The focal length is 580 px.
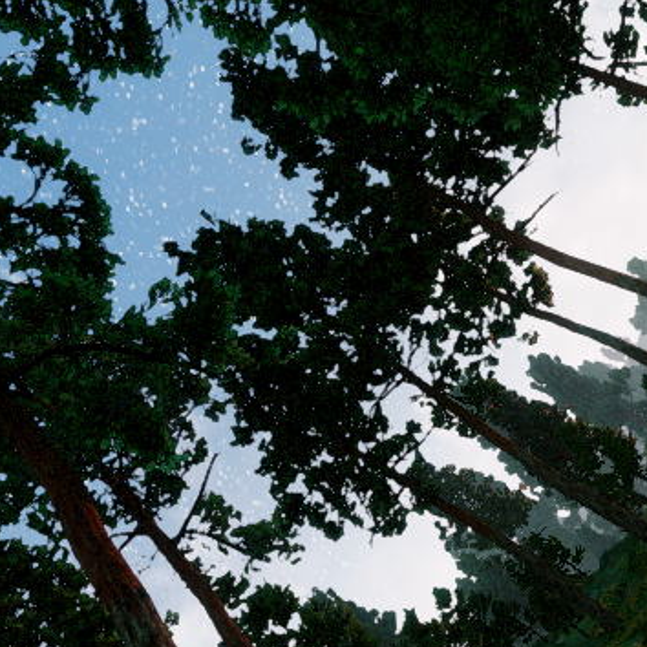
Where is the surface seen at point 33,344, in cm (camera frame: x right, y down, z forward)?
(-2175, 200, 4852)

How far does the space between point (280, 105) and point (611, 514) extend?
2084 cm

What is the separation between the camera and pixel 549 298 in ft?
87.6

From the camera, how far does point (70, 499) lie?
10165 millimetres

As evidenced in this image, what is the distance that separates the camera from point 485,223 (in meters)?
25.9

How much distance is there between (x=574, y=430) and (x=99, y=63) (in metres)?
46.4

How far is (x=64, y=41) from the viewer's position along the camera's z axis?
12.9 meters

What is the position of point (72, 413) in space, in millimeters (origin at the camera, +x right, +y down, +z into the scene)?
(-5207, 2013, 13136)

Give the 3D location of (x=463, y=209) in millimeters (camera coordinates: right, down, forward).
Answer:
(6545, -5094, 26677)

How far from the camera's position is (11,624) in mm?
28253

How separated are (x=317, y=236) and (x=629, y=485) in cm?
3574

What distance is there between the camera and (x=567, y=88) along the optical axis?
102 ft

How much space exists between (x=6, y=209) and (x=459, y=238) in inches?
1203

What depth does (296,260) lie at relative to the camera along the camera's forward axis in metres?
30.6

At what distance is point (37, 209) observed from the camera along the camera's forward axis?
16.0 meters

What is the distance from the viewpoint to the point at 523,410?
66.5 metres
